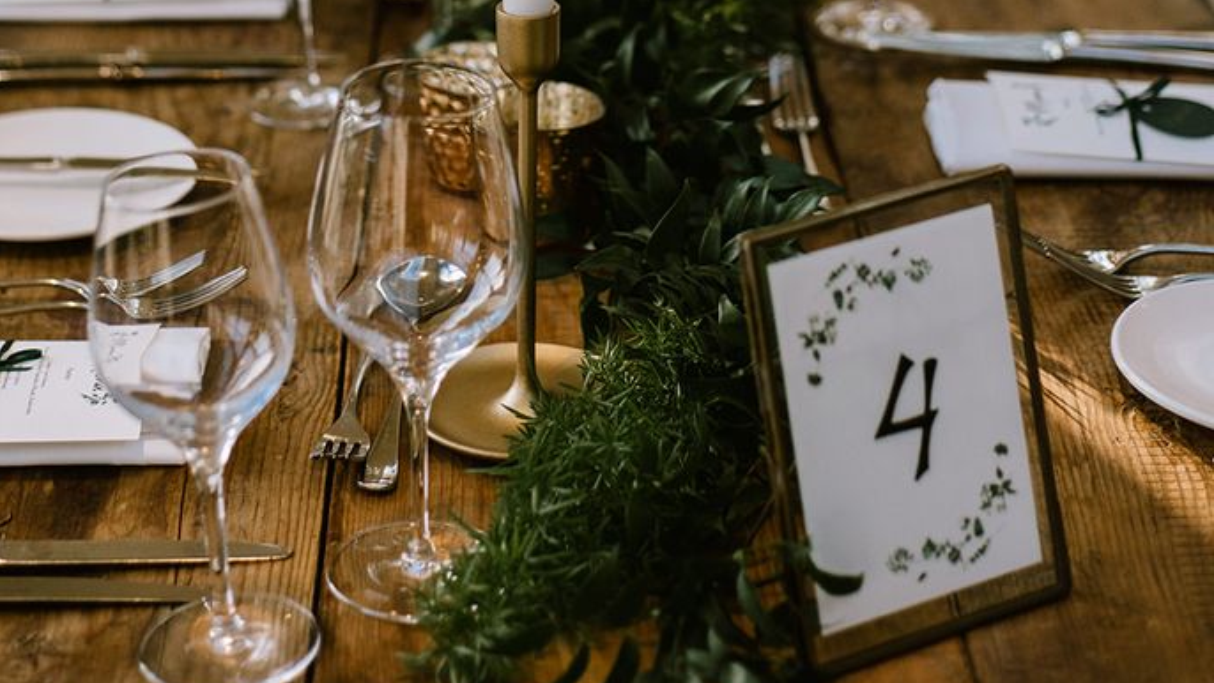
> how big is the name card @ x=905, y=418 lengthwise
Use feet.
approx. 0.6 feet
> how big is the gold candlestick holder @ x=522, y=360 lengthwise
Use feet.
approx. 0.6 feet
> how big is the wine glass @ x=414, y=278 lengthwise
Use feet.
approx. 0.7 feet
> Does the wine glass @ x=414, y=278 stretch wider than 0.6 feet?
nope
